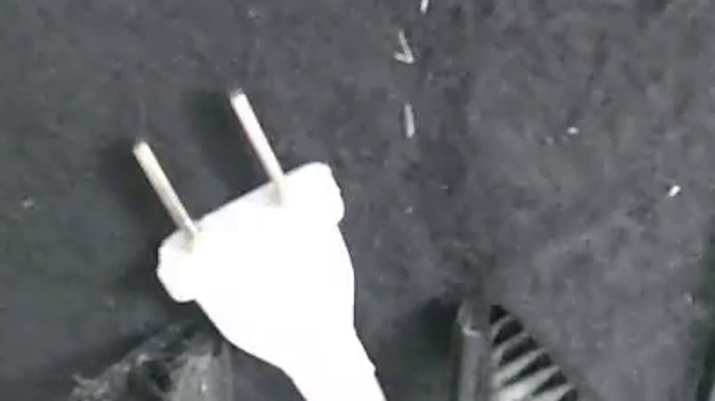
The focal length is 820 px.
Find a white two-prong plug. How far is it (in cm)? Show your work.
Position in the image: (265, 264)
Edges: (174, 295), (349, 257)
Span in the image = √((349 - 174)² + (295 - 257)²) = 179 px
Actual span ≈ 2.4 cm
Depth = focal length · actual span / span in the image = 820 · 2.4 / 179 = 11.0 cm
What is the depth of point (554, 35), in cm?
10.4
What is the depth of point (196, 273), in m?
0.107
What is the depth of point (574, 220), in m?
0.114
